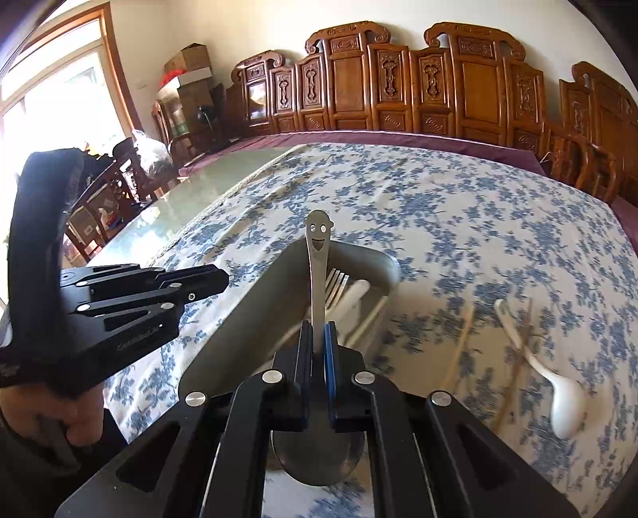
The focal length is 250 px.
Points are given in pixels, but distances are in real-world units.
The distance of pixel (x=205, y=91) from pixel (x=199, y=131) is about 0.411 m.
Seen from the camera, pixel (x=396, y=74) lies at a depth of 0.906 m.
Pixel (x=205, y=91) has a depth from the camera of 1.430 m.
When pixel (x=337, y=299) and pixel (x=473, y=103) are compared by camera distance, the farther is pixel (x=473, y=103).
The real-world distance between pixel (x=473, y=103) and pixel (x=396, y=74) is approximately 0.417 m.
Seen from the camera, pixel (x=166, y=104) lies at a depth of 1.305 m.
From the camera's viewpoint, the closer of pixel (x=430, y=290) and pixel (x=199, y=131) is pixel (x=430, y=290).
